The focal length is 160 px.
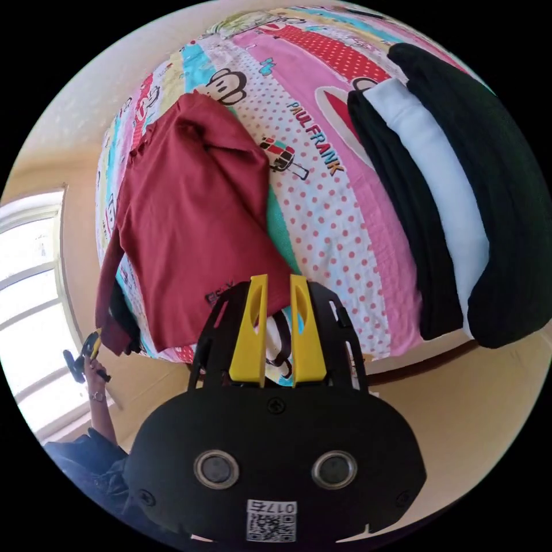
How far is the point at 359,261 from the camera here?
0.184 metres

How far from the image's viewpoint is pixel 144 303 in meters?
0.365

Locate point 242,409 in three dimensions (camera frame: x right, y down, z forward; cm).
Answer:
(-1.1, 4.2, 4.3)

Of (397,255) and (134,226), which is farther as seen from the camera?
(134,226)

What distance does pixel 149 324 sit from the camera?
350 mm

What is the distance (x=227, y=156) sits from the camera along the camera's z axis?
0.696ft

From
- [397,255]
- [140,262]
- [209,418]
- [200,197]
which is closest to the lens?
[209,418]

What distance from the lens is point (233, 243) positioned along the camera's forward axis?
0.231 m

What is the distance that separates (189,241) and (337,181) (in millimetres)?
259

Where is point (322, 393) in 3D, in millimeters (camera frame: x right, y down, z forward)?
(17, 39, 47)

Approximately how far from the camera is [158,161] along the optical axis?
24.3 centimetres

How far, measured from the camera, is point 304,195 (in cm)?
19.6

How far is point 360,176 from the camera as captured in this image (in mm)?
164

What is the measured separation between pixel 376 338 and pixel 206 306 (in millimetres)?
279

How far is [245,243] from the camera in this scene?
0.741 feet

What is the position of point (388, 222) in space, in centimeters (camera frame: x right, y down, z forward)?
(14.0, -7.3, 16.2)

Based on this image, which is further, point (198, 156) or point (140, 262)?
point (140, 262)

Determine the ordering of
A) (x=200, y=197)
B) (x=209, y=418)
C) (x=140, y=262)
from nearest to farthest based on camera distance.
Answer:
(x=209, y=418) < (x=200, y=197) < (x=140, y=262)

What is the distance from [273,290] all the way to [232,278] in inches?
2.79

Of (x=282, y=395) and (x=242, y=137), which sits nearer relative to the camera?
(x=282, y=395)

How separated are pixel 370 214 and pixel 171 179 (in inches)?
14.38

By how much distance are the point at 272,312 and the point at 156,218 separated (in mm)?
325

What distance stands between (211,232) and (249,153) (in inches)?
5.50
